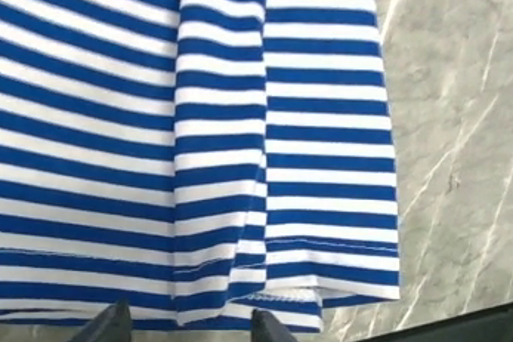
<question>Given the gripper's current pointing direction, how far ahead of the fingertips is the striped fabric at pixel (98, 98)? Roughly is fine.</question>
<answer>7 cm</answer>
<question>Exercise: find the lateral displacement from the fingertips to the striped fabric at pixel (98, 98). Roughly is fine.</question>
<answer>3 cm to the left</answer>
